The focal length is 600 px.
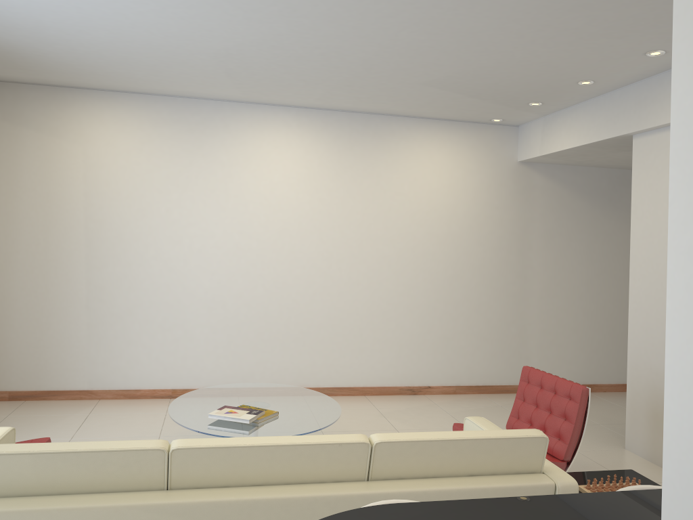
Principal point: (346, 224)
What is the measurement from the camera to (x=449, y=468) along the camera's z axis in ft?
8.18

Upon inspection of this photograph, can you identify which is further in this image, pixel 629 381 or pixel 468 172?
pixel 468 172

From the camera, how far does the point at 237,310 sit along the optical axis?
21.2 ft

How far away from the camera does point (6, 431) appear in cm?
285

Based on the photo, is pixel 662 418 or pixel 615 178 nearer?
pixel 662 418

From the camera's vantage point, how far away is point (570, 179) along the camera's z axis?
7.34 metres

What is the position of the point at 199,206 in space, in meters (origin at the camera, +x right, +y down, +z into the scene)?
(-1.57, -0.20, 6.40)

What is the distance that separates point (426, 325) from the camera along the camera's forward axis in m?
6.91

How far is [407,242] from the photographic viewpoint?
271 inches

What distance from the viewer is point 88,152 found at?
6176 millimetres

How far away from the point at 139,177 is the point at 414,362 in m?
3.65

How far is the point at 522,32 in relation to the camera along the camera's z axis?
13.5 feet

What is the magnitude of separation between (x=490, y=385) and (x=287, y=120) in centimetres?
387

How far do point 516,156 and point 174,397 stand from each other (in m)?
4.75

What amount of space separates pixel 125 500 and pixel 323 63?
3.73 m

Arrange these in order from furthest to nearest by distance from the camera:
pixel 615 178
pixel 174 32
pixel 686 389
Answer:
pixel 615 178, pixel 174 32, pixel 686 389

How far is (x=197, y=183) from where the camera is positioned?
640cm

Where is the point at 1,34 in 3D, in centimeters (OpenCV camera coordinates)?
(-264, -146, 459)

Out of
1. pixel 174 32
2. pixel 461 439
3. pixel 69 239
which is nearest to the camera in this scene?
pixel 461 439

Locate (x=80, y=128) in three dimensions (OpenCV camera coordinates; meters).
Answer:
(-2.73, -0.98, 6.17)

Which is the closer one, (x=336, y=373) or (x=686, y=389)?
(x=686, y=389)

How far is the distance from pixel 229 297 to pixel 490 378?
125 inches

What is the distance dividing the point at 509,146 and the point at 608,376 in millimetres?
3087
